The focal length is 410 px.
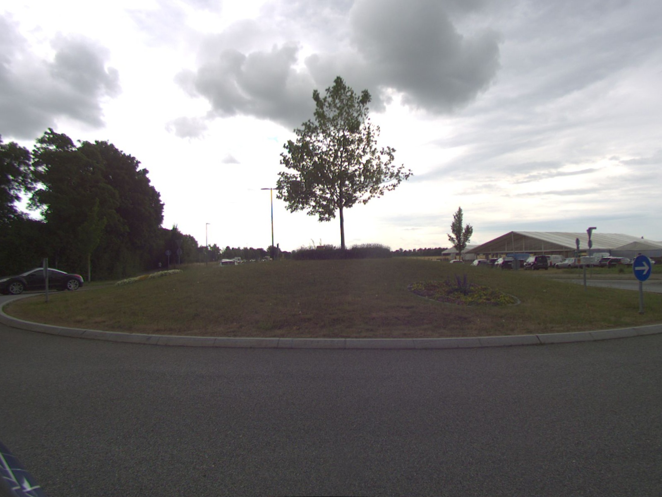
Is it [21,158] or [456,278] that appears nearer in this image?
[456,278]

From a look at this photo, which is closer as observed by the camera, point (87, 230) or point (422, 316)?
point (422, 316)

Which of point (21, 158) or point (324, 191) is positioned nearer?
point (324, 191)

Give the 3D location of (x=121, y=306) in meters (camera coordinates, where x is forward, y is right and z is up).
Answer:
(9.97, -5.08, -1.38)

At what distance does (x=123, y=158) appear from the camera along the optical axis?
4351 cm

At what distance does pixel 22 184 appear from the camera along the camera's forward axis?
37.2 m

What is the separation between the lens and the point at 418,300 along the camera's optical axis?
9548mm

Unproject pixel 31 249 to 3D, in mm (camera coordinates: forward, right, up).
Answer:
(31473, -23049, -68)

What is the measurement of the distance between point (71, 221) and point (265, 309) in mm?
34267

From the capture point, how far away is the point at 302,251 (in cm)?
1707

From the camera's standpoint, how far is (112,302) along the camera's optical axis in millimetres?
10645

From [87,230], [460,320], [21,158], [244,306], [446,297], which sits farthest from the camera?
[21,158]

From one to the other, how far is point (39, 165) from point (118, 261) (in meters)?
11.7

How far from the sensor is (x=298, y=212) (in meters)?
17.8

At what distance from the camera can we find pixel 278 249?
37.8 m

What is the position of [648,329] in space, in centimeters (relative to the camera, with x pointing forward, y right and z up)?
(706, 536, -133)

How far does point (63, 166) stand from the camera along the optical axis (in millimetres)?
34460

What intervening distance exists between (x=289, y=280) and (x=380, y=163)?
335 inches

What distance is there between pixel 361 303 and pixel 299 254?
837cm

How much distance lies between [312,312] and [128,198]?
1674 inches

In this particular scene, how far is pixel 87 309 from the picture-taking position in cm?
1021

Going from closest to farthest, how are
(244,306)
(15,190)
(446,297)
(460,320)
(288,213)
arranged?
(460,320)
(244,306)
(446,297)
(288,213)
(15,190)

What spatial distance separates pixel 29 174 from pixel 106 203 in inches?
516
